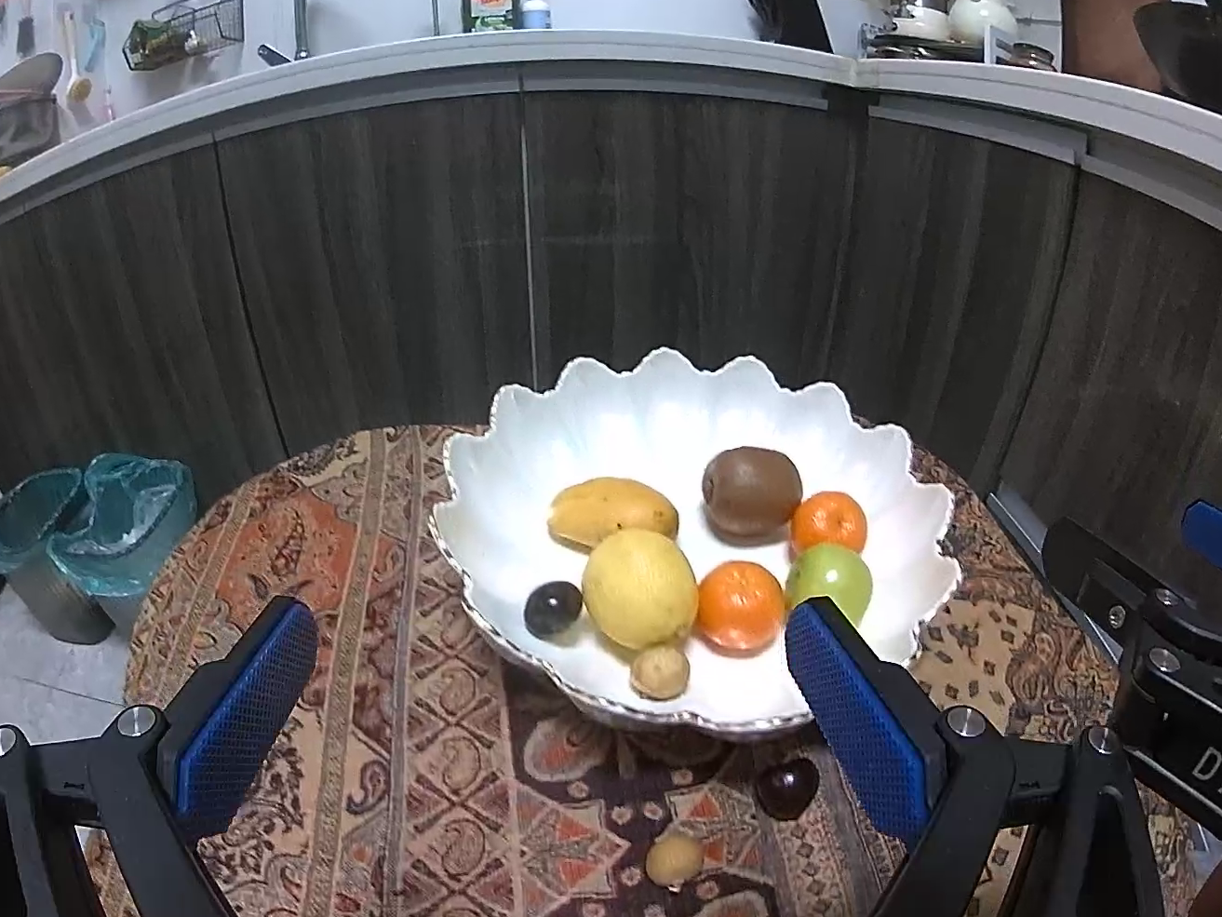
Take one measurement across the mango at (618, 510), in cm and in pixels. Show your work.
True size ≈ 7.2 cm
Edge pixels: (547, 523), (669, 501)
Size in the image = √((669 - 547)² + (523 - 501)²) = 124 px
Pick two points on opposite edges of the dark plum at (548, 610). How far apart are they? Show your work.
True size ≈ 3.0 cm
Edge pixels: (525, 622), (580, 594)
Size in the image = √((580 - 525)² + (622 - 594)²) = 62 px
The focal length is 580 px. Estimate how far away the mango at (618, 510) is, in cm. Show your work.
Depth = focal length · true size / size in the image = 580 · 7.2 / 124 = 33.7 cm
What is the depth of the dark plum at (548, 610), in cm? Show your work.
Depth = focal length · true size / size in the image = 580 · 3.0 / 62 = 28.1 cm
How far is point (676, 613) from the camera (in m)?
0.24
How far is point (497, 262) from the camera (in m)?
0.70
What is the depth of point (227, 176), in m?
0.60
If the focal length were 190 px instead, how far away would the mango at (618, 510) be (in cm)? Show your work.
Depth = focal length · true size / size in the image = 190 · 7.2 / 124 = 11.0 cm
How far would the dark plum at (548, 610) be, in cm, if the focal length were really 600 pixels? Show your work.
Depth = focal length · true size / size in the image = 600 · 3.0 / 62 = 29.0 cm
